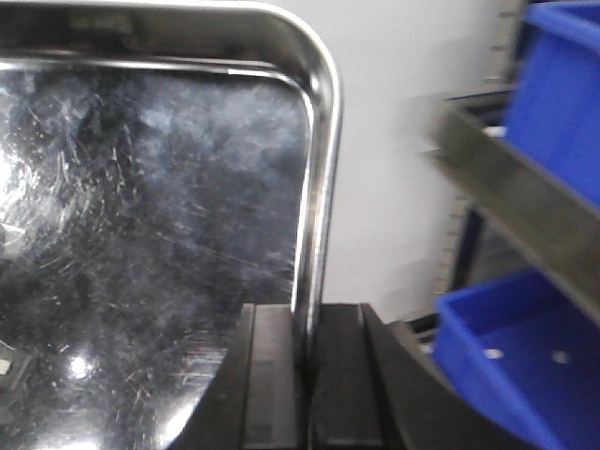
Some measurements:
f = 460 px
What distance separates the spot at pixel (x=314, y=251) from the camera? 0.126 m
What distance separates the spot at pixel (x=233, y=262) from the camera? 0.165 m
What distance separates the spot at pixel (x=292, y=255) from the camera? 0.168 m
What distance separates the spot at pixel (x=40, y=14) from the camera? 0.160 m
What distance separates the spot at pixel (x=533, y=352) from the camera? 0.904 m
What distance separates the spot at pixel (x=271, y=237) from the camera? 0.165 m
